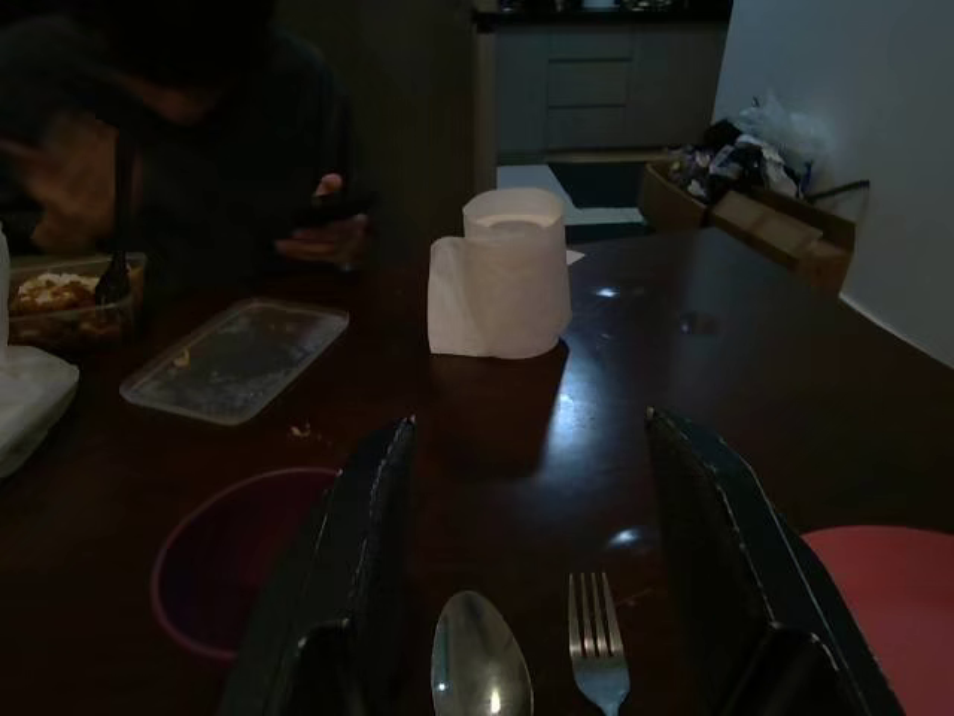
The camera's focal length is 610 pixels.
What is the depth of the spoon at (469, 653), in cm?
26.6
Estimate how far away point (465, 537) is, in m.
0.34
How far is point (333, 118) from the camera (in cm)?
88.0
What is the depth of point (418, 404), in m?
0.45
